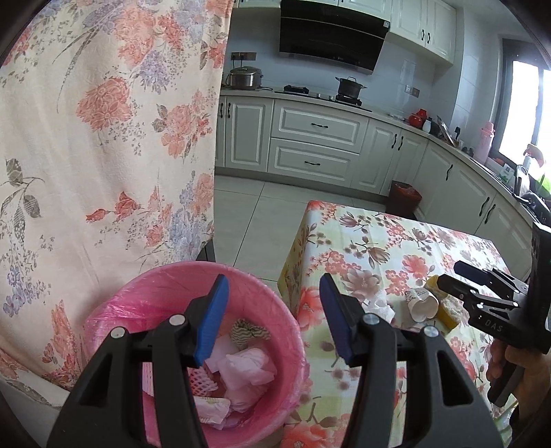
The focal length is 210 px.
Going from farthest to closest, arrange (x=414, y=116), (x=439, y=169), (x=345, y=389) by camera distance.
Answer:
(x=414, y=116), (x=439, y=169), (x=345, y=389)

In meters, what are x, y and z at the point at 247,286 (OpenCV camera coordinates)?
(-0.034, 0.075, 0.260)

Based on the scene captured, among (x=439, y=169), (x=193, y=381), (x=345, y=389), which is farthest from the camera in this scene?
(x=439, y=169)

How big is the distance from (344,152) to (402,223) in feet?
4.056

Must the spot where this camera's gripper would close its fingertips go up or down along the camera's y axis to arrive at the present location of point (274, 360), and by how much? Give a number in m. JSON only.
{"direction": "down", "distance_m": 0.151}

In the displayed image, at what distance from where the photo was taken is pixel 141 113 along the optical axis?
243 millimetres

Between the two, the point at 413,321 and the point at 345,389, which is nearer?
the point at 345,389

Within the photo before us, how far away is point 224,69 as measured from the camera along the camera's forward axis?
5.559ft

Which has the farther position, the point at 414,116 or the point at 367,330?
the point at 414,116

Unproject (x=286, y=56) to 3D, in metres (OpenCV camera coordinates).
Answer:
(0.113, -1.632, 1.554)

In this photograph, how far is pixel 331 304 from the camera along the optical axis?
0.099 metres

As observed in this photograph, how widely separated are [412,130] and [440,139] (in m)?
0.275

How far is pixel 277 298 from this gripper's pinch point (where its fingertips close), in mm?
115

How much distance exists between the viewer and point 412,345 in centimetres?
6.2

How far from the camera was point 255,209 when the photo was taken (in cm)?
154.3

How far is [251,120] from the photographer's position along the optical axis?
153.1 centimetres

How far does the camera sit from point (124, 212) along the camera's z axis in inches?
10.48

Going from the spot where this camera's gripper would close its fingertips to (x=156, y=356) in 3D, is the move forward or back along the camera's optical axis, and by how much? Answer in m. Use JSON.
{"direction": "back", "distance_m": 0.076}

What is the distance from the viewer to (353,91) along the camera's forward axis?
144.2cm

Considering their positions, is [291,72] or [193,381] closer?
[193,381]

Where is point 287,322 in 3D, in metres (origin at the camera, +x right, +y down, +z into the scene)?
(0.014, 0.103, 0.214)

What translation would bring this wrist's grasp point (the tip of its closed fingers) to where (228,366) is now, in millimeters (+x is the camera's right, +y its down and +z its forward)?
(-64, 161, 117)

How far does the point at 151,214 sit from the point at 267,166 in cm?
153.3

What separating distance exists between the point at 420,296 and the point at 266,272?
89.3cm

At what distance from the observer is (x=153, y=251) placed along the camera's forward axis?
1.161 ft

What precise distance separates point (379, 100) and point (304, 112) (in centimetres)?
93.3

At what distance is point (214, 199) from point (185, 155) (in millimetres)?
1206
